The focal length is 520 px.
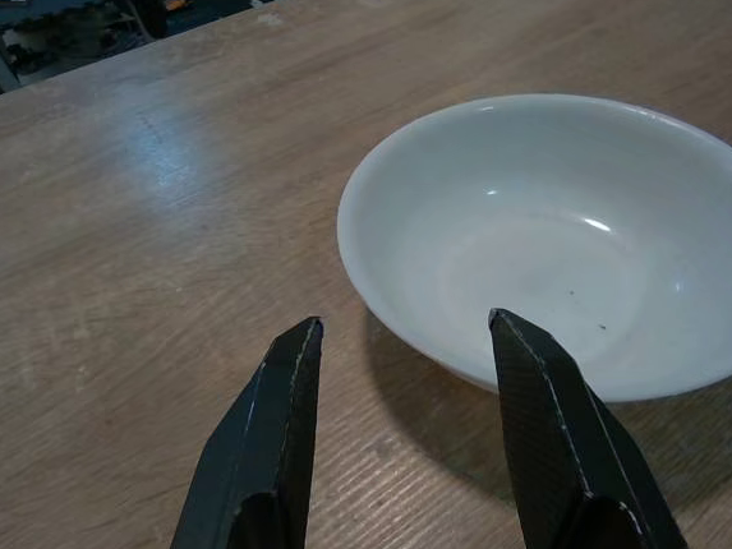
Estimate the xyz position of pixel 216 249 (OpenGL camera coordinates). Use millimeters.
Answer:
(-70, 12, -243)

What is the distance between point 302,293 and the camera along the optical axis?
218 mm

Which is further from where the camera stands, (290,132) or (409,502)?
(290,132)

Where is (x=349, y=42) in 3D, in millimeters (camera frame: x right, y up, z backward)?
(-12, 171, -381)

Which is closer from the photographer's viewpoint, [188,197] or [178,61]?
[188,197]

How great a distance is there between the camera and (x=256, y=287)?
0.223 m

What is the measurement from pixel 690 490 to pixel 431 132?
159 millimetres

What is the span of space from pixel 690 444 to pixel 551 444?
12.0 cm

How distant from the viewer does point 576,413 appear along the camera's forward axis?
0.075 meters

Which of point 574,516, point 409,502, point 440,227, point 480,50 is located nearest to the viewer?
point 574,516

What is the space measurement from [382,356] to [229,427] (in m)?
0.121

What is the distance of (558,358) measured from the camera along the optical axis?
0.278 feet

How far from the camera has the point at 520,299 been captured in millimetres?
197

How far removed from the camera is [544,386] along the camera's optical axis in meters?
0.081

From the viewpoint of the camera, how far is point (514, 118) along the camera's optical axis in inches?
8.77

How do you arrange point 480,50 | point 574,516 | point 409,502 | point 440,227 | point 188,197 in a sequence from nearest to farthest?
point 574,516 → point 409,502 → point 440,227 → point 188,197 → point 480,50

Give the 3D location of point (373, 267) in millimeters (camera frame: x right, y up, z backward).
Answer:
(3, 2, -185)

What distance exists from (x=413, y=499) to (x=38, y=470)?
0.127m

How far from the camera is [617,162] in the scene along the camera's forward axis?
0.212m

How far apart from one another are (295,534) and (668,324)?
156mm

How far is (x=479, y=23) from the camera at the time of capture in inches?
15.03

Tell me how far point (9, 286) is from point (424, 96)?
245mm

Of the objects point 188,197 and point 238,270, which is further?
point 188,197
